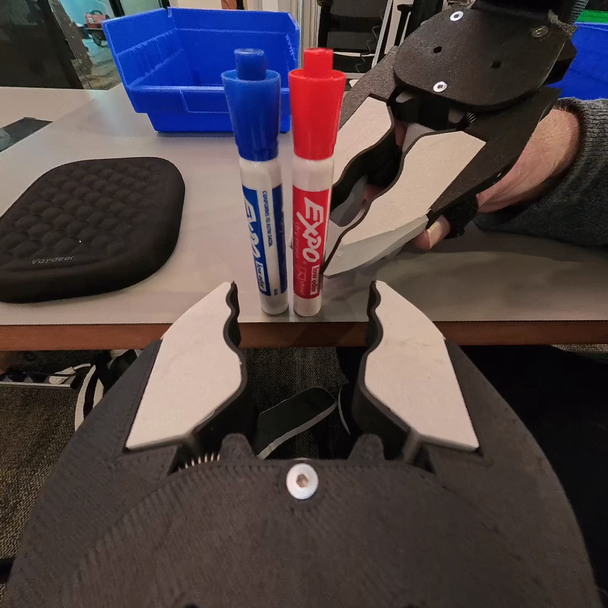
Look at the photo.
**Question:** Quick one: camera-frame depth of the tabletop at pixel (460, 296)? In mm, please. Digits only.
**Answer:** 181

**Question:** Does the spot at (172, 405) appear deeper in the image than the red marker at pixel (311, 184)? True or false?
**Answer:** false

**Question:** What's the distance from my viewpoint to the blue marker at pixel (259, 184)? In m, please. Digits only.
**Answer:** 0.100

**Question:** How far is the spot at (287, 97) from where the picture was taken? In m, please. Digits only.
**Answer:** 0.320

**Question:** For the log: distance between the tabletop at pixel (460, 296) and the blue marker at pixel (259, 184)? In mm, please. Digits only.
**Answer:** 157

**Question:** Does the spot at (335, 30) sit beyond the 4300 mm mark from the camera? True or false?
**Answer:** false

